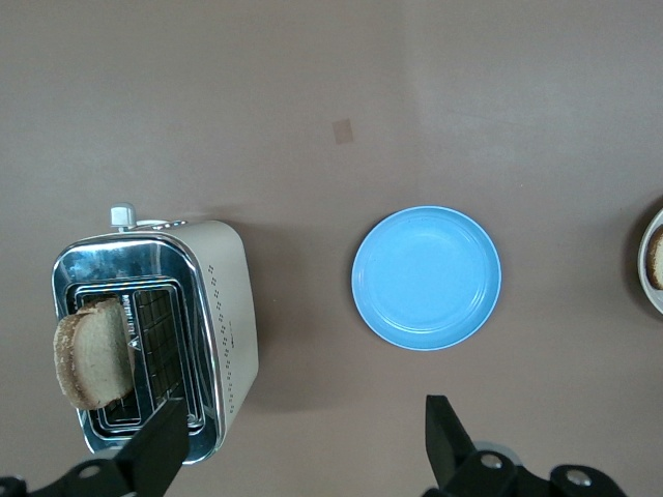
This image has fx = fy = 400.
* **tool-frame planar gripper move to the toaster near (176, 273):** Left by 140 millimeters, up by 23 millimeters.
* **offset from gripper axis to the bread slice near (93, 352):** Left by 216 millimeters, down by 49 millimeters.
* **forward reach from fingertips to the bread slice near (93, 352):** 205 millimeters.
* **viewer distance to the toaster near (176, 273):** 380 millimeters.
